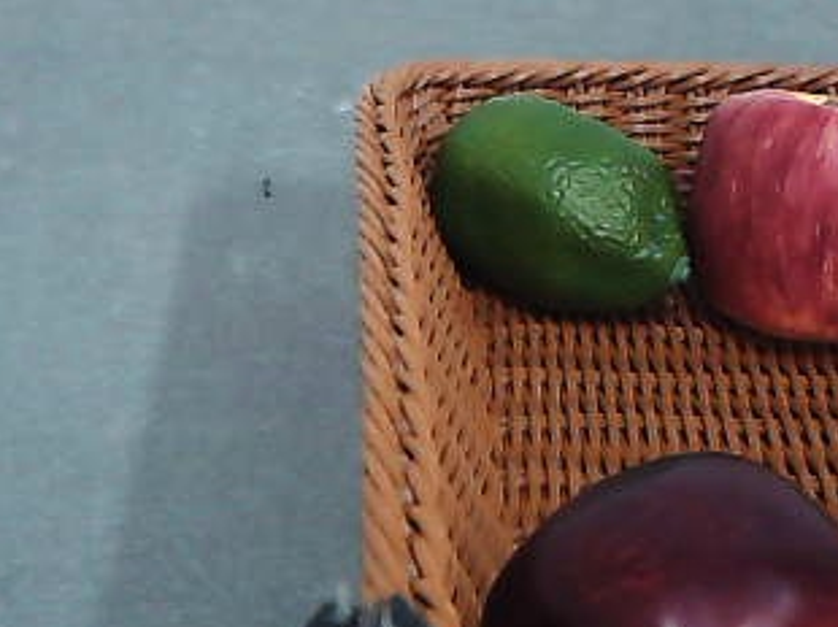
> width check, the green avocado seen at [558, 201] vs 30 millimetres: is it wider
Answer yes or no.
yes
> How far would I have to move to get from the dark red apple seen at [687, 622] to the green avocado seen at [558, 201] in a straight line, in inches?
6.8 inches
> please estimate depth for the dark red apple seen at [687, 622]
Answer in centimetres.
19.6 centimetres
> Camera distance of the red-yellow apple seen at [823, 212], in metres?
0.325 metres
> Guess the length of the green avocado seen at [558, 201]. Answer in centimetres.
8.0 centimetres
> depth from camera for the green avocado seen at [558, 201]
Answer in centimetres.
34.6 centimetres
